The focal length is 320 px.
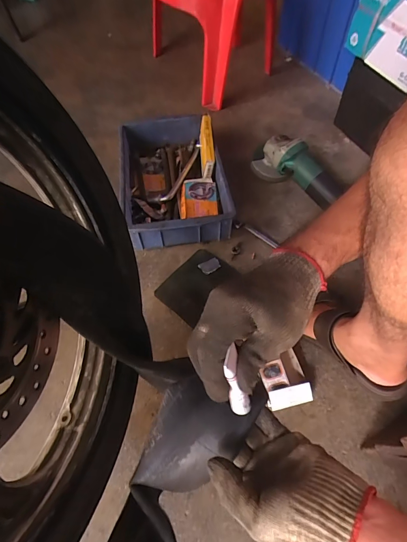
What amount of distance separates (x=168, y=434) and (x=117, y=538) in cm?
13.2

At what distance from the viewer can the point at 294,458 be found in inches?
11.78

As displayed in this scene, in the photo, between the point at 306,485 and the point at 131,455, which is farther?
the point at 131,455

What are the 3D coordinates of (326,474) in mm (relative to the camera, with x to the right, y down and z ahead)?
(102, 169, 270)

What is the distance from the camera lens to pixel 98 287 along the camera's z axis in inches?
13.71

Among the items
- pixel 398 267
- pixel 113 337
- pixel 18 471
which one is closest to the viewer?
pixel 398 267

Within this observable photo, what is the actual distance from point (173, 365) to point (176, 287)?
237mm

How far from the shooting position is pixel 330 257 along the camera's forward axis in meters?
0.300

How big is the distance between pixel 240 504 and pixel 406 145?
283 mm

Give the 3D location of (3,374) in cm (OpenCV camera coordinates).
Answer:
(-17.5, 9.1, 28.5)

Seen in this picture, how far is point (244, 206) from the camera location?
79.4 cm

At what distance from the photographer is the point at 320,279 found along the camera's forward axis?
29.9cm

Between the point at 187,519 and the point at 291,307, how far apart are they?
389 millimetres

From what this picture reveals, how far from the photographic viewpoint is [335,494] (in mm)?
254

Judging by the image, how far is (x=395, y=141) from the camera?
182 millimetres

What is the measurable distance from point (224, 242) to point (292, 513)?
22.08 inches

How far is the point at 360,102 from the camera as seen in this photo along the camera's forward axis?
2.880 feet

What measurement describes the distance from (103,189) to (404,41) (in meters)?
0.694

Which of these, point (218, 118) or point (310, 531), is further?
point (218, 118)

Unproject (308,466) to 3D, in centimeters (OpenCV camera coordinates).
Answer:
(9.2, 17.2, 28.4)

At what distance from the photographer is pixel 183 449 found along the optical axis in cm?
32.4

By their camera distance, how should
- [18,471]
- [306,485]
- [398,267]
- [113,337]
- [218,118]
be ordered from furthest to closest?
1. [218,118]
2. [18,471]
3. [113,337]
4. [306,485]
5. [398,267]

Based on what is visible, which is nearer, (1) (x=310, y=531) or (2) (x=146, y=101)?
(1) (x=310, y=531)
